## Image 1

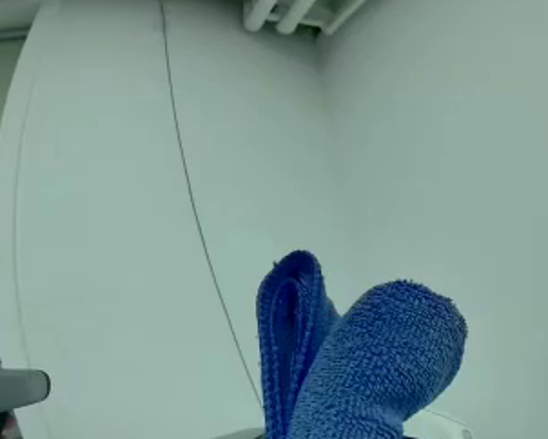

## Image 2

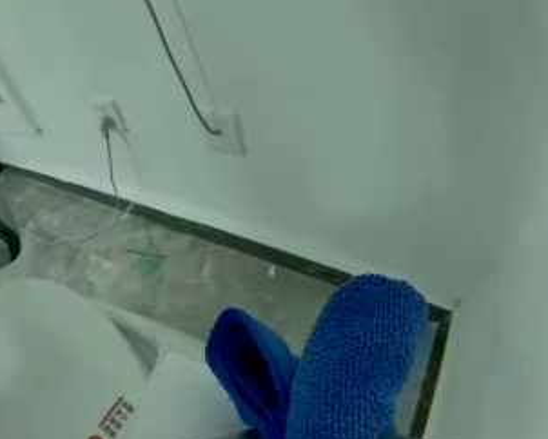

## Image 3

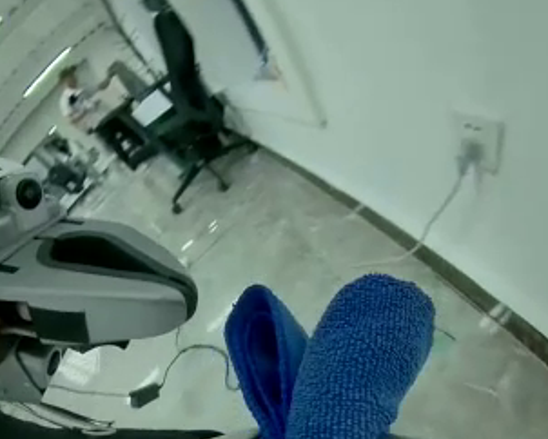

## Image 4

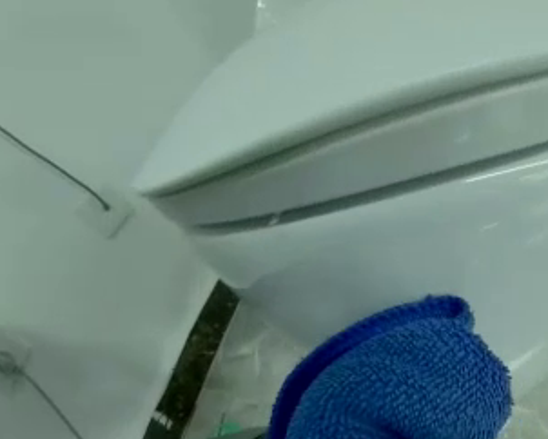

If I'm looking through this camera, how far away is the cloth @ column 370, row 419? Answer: approx. 6.1 centimetres
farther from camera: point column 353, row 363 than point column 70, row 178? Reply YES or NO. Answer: NO
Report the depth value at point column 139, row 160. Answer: approx. 63.5 centimetres
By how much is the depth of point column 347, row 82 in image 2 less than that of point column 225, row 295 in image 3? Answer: 62.9 centimetres
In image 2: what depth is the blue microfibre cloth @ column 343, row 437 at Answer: approx. 6.0 centimetres
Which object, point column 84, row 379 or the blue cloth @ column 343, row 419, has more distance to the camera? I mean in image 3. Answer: point column 84, row 379
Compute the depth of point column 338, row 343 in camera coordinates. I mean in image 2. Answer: approx. 8.1 centimetres
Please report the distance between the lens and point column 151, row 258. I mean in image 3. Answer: approx. 13.6 centimetres
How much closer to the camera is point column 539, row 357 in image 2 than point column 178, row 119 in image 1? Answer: 103.9 centimetres
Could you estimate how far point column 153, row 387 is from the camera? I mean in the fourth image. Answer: approx. 49.2 centimetres
